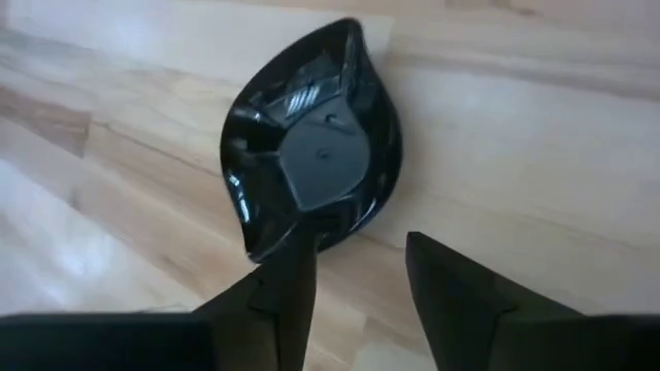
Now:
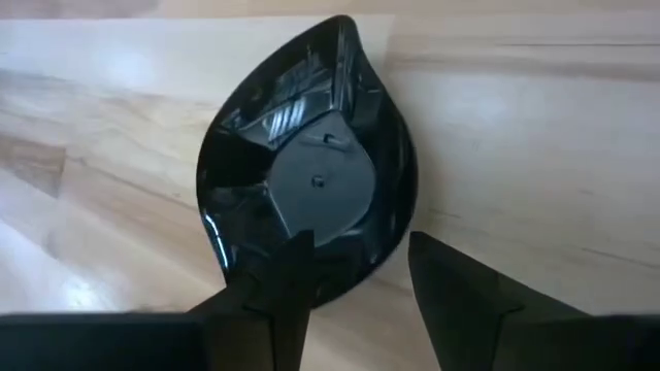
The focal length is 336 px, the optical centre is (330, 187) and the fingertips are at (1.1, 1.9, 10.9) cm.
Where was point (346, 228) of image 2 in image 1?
[342, 194]
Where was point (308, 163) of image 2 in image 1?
[314, 138]
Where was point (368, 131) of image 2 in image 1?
[365, 114]
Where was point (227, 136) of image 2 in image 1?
[250, 112]
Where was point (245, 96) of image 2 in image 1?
[266, 79]
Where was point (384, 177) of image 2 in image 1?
[375, 151]
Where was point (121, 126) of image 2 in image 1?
[144, 96]
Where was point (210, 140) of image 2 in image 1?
[233, 115]
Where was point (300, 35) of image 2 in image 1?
[315, 31]
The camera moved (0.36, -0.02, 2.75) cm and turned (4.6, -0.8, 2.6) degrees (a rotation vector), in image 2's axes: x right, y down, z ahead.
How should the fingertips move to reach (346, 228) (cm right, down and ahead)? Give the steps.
In image 1: (342, 194)
Lens distortion: small
With the camera's turn undone = (342, 194) rotated by (-4.6, 0.8, -2.6) degrees = (348, 220)
Parallax in y = 220 - 228 = -8 px, too small to triangulate
Estimated depth ≈ 11.5 cm
Right of the camera = (x - centre x) · depth / focal length = (346 - 330) · 11.5 / 336 = 0.5 cm
Down from the camera = (y - centre y) · depth / focal length = (228 - 187) · 11.5 / 336 = 1.4 cm
From the fingertips = (right, down, depth) - fingertips = (0.5, 1.4, 11.5) - (1.1, 1.9, 10.9) = (-0.6, -0.5, 0.6) cm
Between the fingers? maybe
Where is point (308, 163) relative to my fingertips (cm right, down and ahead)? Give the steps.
In image 1: (314, 138)
Lens distortion: small
With the camera's turn undone = (314, 138) rotated by (-4.6, 0.8, -2.6) degrees = (317, 166)
Parallax in x = 317 - 308 = 9 px, too small to triangulate
Estimated depth ≈ 11.9 cm
Right of the camera = (x - centre x) · depth / focal length = (308 - 330) · 11.9 / 336 = -0.8 cm
Down from the camera = (y - centre y) · depth / focal length = (163 - 187) · 11.9 / 336 = -0.9 cm
From the fingertips = (right, down, depth) - fingertips = (-0.8, -0.9, 11.9) - (1.1, 1.9, 10.9) = (-1.9, -2.8, 1.0) cm
Between the fingers? no
